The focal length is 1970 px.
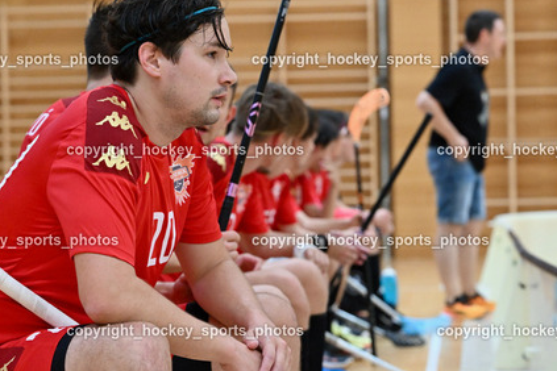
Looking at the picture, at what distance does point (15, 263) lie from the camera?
336cm

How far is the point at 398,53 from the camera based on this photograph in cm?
1920

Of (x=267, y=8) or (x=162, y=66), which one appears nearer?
(x=162, y=66)

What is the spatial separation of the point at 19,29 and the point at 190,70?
646 inches

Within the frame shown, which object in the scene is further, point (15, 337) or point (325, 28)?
point (325, 28)

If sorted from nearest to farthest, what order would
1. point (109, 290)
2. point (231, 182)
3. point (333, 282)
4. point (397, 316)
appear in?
point (109, 290) < point (231, 182) < point (333, 282) < point (397, 316)

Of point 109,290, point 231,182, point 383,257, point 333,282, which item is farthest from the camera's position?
point 383,257

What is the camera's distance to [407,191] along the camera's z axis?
1910cm

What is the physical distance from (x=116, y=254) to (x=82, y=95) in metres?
0.48

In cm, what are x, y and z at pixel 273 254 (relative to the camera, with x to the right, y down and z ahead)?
(-2, 23, 669)

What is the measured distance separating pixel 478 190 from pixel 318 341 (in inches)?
254

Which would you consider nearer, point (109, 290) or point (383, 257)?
point (109, 290)

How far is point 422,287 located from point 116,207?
459 inches

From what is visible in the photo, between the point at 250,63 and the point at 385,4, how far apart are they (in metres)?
1.45

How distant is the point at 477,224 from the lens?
12.4 m

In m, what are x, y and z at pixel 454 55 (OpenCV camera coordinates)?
(1.04, -0.77, 11.70)

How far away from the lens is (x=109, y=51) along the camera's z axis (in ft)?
12.5

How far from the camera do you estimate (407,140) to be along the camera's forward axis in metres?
19.1

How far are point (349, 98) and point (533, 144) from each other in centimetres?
188

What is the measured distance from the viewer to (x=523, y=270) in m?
8.99

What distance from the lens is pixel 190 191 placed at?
4.11 m

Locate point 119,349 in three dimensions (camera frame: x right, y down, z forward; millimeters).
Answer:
(-238, 245, 2943)

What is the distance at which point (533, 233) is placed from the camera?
1550cm
